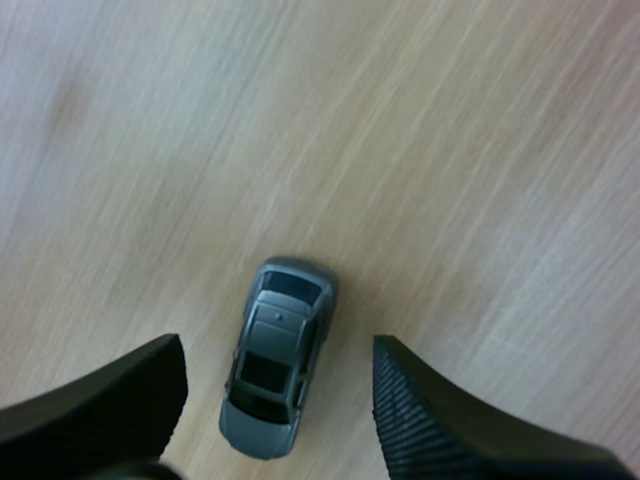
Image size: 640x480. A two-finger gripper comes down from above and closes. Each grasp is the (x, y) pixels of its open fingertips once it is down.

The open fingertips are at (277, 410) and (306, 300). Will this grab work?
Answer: No

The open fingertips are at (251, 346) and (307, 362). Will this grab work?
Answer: No

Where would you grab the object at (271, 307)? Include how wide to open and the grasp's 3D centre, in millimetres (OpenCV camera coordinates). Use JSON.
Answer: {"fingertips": [[212, 332], [348, 375]], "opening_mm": 49, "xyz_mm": [-14, 37, 131]}

